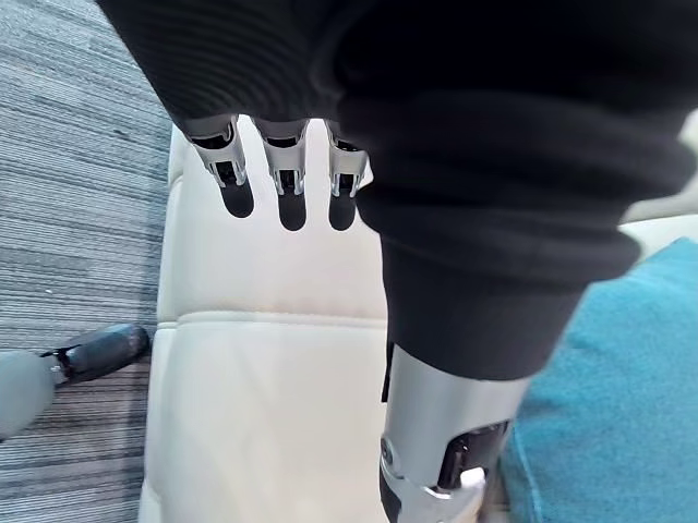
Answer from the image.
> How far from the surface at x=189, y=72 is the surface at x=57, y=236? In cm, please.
My estimate is 61.0 cm.
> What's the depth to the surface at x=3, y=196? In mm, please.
Depth: 483 mm.
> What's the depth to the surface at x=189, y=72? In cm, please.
It's roughly 7.1 cm from the lens.
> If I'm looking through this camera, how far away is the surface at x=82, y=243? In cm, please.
Somewhere near 52.2 cm.
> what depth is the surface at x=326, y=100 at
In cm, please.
The surface at x=326, y=100 sits about 6.9 cm away.
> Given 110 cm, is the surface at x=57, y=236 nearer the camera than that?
yes
